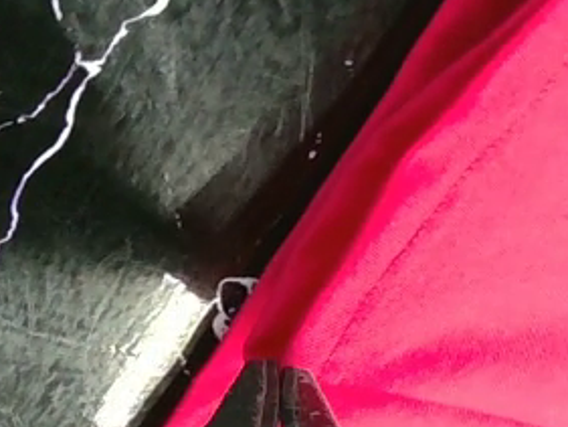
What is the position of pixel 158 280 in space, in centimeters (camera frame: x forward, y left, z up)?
(15.7, 2.5, -1.3)

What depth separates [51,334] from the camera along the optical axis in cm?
15.1

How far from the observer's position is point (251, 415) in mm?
111

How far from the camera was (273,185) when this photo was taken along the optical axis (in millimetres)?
159

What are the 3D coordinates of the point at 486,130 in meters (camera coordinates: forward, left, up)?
(0.153, -0.039, 0.016)

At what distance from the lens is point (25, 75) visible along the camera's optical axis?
0.416 ft

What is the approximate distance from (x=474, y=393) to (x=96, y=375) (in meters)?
0.094

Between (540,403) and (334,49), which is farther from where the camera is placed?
(540,403)

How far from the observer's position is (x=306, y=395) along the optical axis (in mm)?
123

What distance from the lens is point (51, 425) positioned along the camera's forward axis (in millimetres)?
161

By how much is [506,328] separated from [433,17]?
0.266ft

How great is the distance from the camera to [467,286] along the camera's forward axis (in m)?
0.182

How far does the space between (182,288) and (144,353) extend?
17 mm

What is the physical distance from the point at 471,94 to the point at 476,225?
3.7 cm

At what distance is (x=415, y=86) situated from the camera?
155mm

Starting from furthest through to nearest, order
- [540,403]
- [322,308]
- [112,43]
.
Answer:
1. [540,403]
2. [322,308]
3. [112,43]

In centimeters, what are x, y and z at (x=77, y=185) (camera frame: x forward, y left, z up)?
(14.0, 3.6, 0.5)

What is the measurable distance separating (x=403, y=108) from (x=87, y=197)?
0.203 ft

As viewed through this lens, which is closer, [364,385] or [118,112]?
[118,112]

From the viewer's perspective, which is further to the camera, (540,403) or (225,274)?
(540,403)

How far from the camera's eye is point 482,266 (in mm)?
181

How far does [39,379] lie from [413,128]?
0.088 meters

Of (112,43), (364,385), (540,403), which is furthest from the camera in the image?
(540,403)
